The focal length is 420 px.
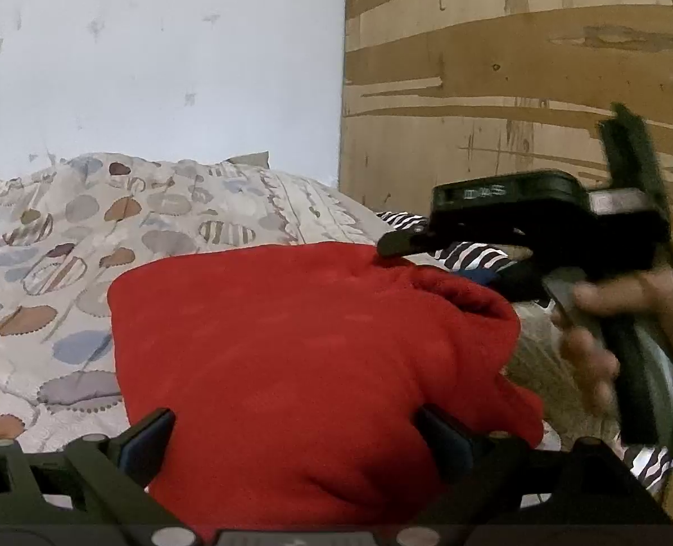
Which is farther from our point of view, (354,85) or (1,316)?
(354,85)

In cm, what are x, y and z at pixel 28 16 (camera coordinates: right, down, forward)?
(-110.1, -101.9, 101.5)

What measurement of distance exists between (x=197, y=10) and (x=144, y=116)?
47.5 centimetres

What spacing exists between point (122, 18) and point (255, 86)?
1.976 ft

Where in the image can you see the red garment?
[303,371]

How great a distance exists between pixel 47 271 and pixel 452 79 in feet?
3.561

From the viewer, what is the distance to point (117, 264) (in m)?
0.422

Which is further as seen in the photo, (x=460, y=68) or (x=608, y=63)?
(x=460, y=68)

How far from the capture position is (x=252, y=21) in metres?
1.412

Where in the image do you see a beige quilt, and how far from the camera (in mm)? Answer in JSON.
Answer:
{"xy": [11, 263], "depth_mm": 410}

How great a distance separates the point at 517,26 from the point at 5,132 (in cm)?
167.0

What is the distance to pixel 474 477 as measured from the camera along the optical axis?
7.9 cm

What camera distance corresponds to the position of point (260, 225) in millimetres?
628

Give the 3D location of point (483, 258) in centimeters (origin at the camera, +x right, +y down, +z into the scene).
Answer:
(25.0, -2.9, 67.7)

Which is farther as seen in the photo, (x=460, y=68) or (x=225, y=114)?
(x=225, y=114)

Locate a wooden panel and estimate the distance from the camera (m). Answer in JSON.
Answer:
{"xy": [506, 67], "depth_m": 0.881}

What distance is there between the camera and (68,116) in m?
1.222

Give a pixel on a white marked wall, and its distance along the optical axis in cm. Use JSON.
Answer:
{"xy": [95, 50], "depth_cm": 119.1}

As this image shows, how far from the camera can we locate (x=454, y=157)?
43.64 inches

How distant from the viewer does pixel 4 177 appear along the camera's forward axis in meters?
1.161

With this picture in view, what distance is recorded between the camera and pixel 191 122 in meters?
1.436
